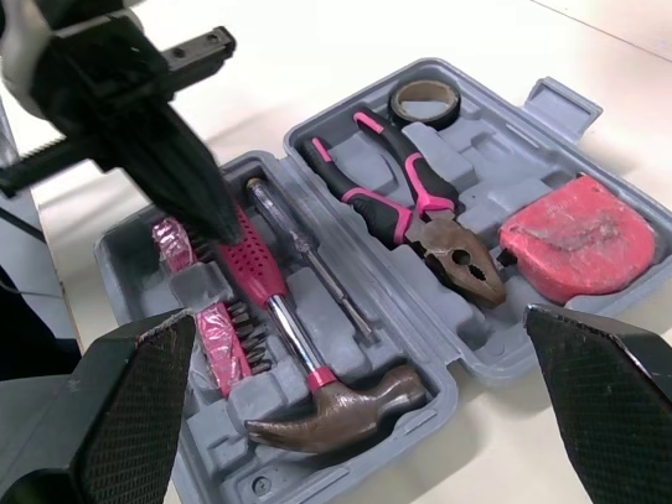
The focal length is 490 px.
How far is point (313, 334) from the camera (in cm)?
22.8
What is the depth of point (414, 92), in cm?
31.1
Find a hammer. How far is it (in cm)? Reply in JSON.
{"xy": [349, 414], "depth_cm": 19.8}
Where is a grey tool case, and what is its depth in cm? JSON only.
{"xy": [506, 154], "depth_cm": 26.9}
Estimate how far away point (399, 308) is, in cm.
22.1
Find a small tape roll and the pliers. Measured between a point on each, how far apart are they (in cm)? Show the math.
Small tape roll: at (429, 103), depth ~ 30.6 cm
Pliers: at (450, 249), depth ~ 23.3 cm
Difference in the image plane ~ 9.8 cm
Depth difference = 30.6 - 23.3 = 7.3 cm
Straight-line distance = sqrt(difference in the image plane**2 + depth difference**2) = sqrt(9.8**2 + 7.3**2) = 12.2 cm
